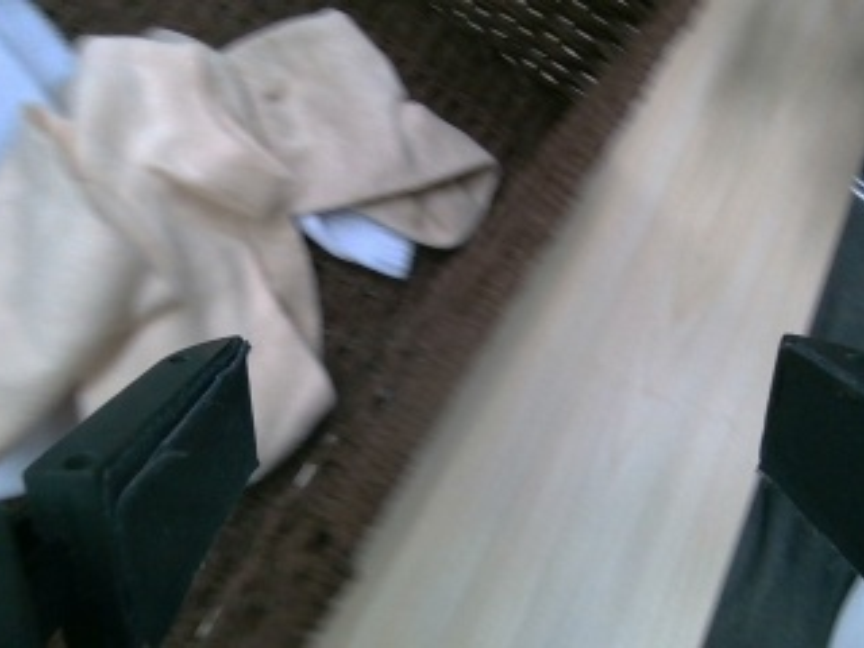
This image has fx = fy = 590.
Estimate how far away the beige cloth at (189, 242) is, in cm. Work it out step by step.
Real size ≈ 18.2 cm
Opposite edges: (58, 404), (360, 34)
Size in pixels = √((360 - 58)² + (404 - 34)²) = 478 px
Distance = focal length × real size / size in pixels = 590 × 18.2 / 478 = 22.5 cm
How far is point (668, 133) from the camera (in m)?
0.323
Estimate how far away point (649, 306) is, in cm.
29.2
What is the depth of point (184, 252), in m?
0.216
